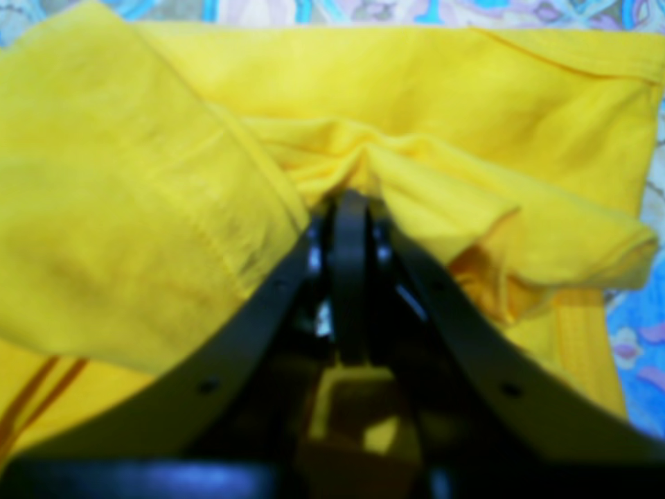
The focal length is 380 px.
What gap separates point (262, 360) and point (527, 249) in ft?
0.266

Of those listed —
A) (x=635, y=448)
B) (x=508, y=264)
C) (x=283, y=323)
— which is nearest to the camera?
(x=635, y=448)

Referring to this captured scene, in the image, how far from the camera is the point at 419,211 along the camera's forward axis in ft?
0.370

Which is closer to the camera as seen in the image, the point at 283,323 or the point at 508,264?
the point at 283,323

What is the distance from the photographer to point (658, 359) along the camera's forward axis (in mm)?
110

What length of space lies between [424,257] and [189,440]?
0.204ft

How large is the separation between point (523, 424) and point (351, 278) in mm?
48

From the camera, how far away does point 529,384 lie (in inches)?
2.21

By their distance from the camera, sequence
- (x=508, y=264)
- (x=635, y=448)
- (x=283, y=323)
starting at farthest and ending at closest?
(x=508, y=264)
(x=283, y=323)
(x=635, y=448)

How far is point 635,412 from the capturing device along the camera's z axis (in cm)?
10.6

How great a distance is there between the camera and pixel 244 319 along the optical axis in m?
0.075

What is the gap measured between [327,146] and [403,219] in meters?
0.035

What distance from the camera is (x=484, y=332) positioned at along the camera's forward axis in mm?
68

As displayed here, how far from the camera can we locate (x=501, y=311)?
10.4 centimetres

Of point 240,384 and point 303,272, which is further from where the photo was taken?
point 303,272

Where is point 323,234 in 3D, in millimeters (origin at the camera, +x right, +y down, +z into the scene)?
(-2, -4, 103)

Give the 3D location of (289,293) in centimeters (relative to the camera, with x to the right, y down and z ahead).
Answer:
(-0.9, 0.9, 8.2)

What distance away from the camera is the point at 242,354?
66 mm

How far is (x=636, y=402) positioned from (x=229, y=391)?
0.119 m

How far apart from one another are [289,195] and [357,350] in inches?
2.05

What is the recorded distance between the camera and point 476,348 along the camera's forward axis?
64mm

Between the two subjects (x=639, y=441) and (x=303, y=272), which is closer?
(x=639, y=441)

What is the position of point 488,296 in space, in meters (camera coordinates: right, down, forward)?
(0.045, 0.013, 0.106)
